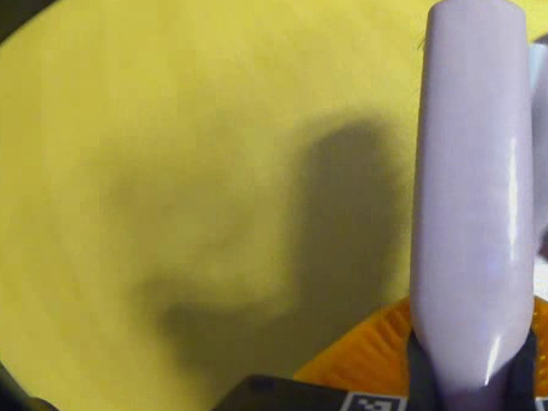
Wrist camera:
Operator: what depth is the surface at (221,5) at
Robot: 27.0cm.
Operator: Can you tell if the surface at (446,140) is more than 20cm away from the camera?
Robot: No.
Operator: how much farther is the surface at (327,102) compared to the surface at (472,186)
Robot: Something like 12.4cm.
Operator: From where this photo was taken, how far away is the surface at (297,170)?
Robot: 21.8cm, roughly.
Operator: How far is the surface at (312,114) from where the picture was taken?
Robot: Approximately 22.5cm.
Operator: From the surface at (221,5), how far is the surface at (446,140)?
Robot: Best guess: 24.4cm.
Operator: From this vantage point, how far off is the surface at (432,348)?
Robot: The depth is 10.0cm.
